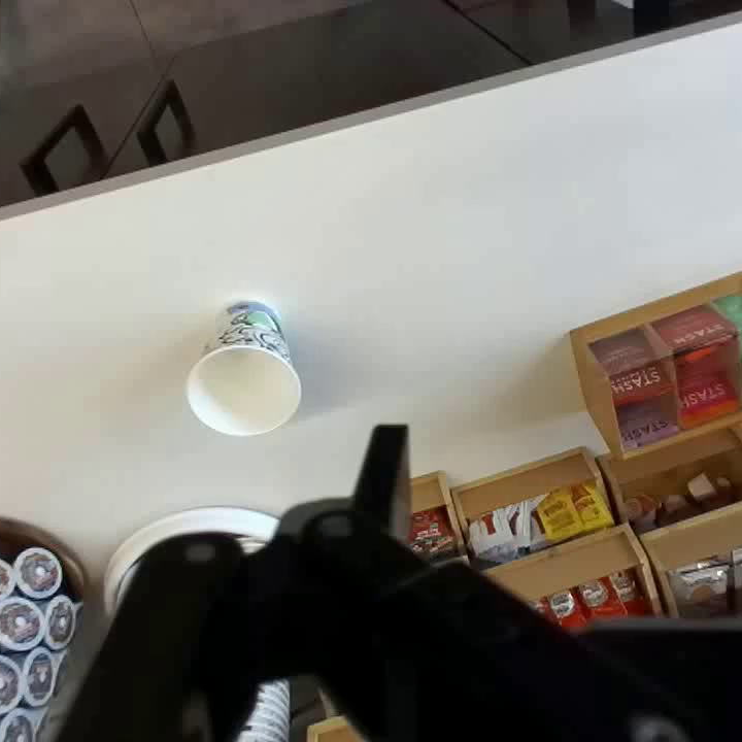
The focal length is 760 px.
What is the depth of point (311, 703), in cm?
83.1
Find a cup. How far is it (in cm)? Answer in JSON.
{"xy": [244, 384], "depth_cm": 64.7}
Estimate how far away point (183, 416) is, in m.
0.749
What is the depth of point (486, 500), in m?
0.852
